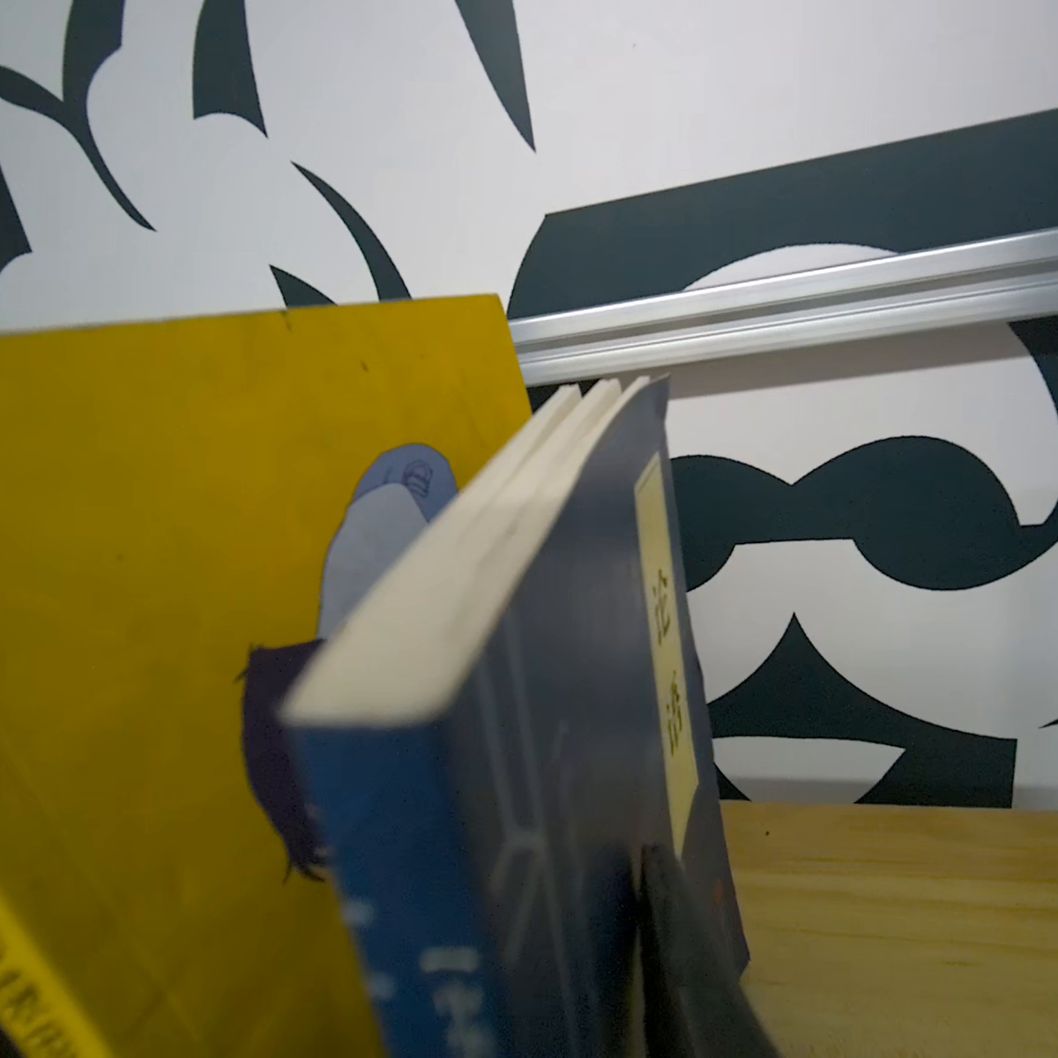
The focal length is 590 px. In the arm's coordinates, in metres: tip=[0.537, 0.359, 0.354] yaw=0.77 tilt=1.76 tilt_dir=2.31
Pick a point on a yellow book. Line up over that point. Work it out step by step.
Yellow book: at (52, 596)
Where the gripper would land: below the picture
Offset right in the picture ≈ -0.056 m
Offset up in the picture ≈ -0.009 m, ignoring height (the point only appears above the landing spot because of the viewpoint)
Picture right, in the arm's axes = (cos(yaw), sin(yaw)) = (cos(0.77), sin(0.77)) = (0.718, 0.696)
Picture up, in the arm's axes = (-sin(yaw), cos(yaw)) = (-0.696, 0.718)
Move = offset right × picture right + offset up × picture up = -0.056 × (0.718, 0.696) + (-0.009) × (-0.696, 0.718) = (-0.034, -0.045) m
Target = tip + move = (0.537, 0.359) + (-0.034, -0.045) = (0.503, 0.314) m
Length of the move = √((-0.034)² + (-0.045)²) = 0.056 m
Lined up to begin with (within 0.02 m)? 0.056 ≥ 0.02, so no
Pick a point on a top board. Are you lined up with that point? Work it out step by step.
Top board: at (1015, 915)
Where the gripper would land: below the picture
Offset right in the picture ≈ 0.132 m
Offset up in the picture ≈ 0.083 m
Picture right, in the arm's axes = (cos(yaw), sin(yaw)) = (cos(0.77), sin(0.77)) = (0.718, 0.696)
Picture up, in the arm's axes = (-sin(yaw), cos(yaw)) = (-0.696, 0.718)
Move = offset right × picture right + offset up × picture up = 0.132 × (0.718, 0.696) + 0.083 × (-0.696, 0.718) = (0.037, 0.151) m
Target = tip + move = (0.537, 0.359) + (0.037, 0.151) = (0.574, 0.510) m
Length of the move = √(0.037² + 0.151²) = 0.155 m
Lined up (within 0.02 m)? 0.155 ≥ 0.02, so no
